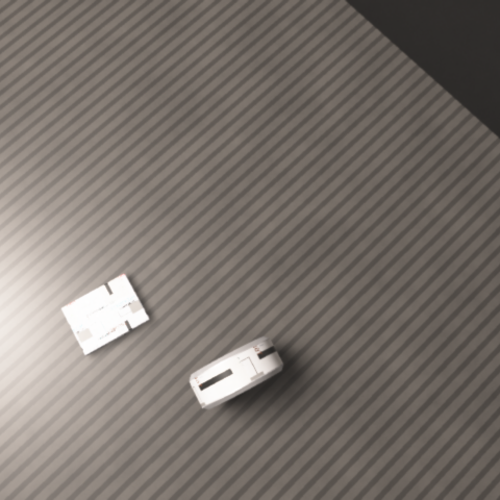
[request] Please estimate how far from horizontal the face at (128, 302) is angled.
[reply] 0 deg.
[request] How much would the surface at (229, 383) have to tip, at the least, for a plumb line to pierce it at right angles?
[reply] 15 deg.
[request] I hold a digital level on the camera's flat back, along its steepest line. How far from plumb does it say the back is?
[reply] 77 deg.
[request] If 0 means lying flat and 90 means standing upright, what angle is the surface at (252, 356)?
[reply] 25 deg.
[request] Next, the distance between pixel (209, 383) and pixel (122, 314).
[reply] 5.2 inches.
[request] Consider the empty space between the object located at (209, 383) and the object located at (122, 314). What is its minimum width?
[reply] 2.9 inches.
